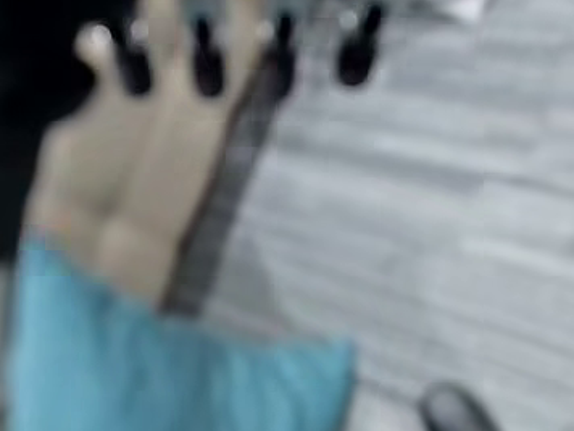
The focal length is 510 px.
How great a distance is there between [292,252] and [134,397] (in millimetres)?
347

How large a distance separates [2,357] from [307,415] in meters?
0.443

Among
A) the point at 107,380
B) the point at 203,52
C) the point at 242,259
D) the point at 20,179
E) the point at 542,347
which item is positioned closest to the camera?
the point at 20,179

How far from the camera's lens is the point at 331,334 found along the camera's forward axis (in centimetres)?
67.0

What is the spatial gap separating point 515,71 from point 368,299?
1.175 feet

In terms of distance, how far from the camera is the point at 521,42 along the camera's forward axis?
2.271ft

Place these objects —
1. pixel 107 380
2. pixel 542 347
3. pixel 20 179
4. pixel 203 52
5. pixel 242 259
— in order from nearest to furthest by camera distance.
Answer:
pixel 20 179, pixel 203 52, pixel 107 380, pixel 542 347, pixel 242 259

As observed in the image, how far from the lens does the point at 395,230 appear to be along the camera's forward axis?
680mm

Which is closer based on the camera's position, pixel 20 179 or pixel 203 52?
pixel 20 179

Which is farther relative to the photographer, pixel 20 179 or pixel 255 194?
pixel 255 194

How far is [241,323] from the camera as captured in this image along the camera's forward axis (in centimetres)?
71.7

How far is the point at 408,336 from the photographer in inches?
25.20

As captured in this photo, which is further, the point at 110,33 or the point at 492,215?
the point at 492,215

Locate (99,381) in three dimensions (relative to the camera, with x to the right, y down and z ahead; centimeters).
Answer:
(-14.4, 12.6, 39.3)

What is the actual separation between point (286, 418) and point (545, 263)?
343 millimetres

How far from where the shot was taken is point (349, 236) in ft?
2.293

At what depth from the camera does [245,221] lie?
2.488 feet

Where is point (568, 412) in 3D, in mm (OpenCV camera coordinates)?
(291, 202, 572)

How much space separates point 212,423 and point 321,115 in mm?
464

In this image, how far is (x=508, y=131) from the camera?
66.9 centimetres

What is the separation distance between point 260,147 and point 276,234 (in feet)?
0.478

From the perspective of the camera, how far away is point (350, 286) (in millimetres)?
679

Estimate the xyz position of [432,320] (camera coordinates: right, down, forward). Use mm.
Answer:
(173, 123, 636)
